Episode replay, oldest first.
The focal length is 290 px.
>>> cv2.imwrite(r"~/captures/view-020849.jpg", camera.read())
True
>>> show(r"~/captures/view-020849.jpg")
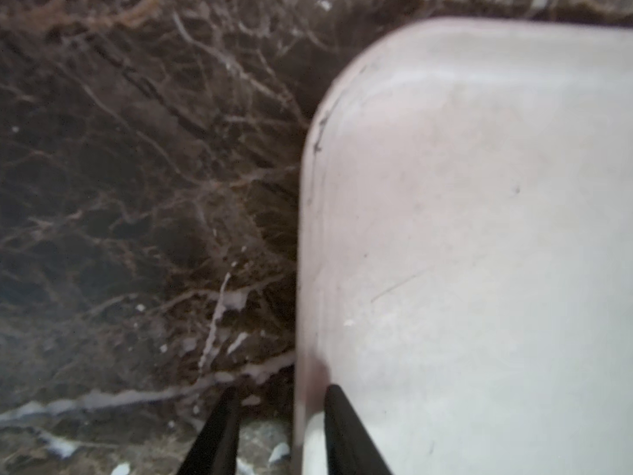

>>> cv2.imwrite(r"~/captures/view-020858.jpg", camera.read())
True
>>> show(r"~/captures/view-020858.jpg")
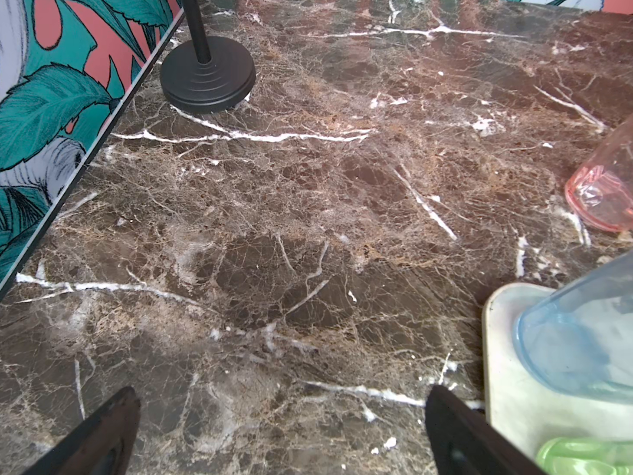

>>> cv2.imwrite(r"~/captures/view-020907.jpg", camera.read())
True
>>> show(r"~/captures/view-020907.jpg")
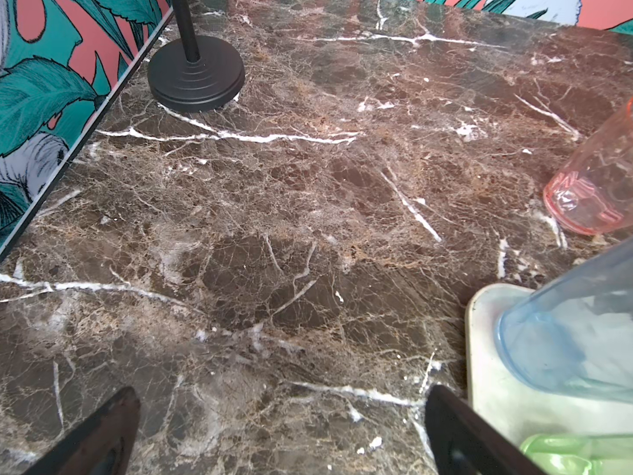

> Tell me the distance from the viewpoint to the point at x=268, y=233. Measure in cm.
26.5 centimeters
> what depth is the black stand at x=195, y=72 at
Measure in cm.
31.7 centimeters
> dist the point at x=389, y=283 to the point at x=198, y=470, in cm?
19.0 centimeters
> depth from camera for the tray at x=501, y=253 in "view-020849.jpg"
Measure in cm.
10.1 centimeters
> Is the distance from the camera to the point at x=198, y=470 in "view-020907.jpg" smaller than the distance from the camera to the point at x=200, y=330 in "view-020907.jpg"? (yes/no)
yes
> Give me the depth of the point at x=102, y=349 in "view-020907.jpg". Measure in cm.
20.5 centimeters
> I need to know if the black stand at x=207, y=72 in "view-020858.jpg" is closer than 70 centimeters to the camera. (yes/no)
yes
